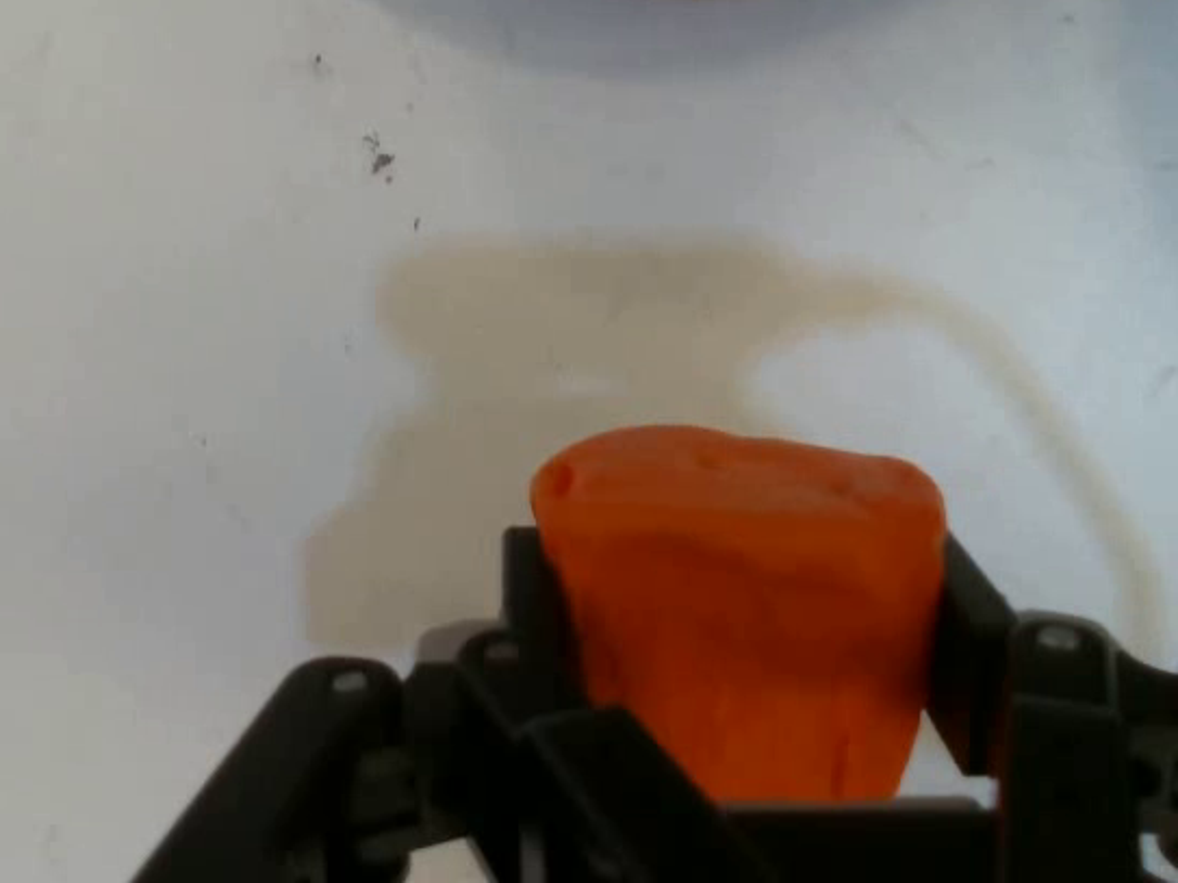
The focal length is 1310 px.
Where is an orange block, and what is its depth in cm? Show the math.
Location: (751, 580)
Opposite edges: (567, 594), (928, 644)
Size in pixels = sqrt((928 - 567)^2 + (644 - 594)^2) = 364 px
Actual size: about 4.4 cm
Distance from the camera = focal length * actual size / size in pixels = 1310 * 4.4 / 364 = 15.8 cm
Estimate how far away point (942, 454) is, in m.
0.305
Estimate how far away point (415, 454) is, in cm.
33.5
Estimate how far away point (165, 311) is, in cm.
35.1
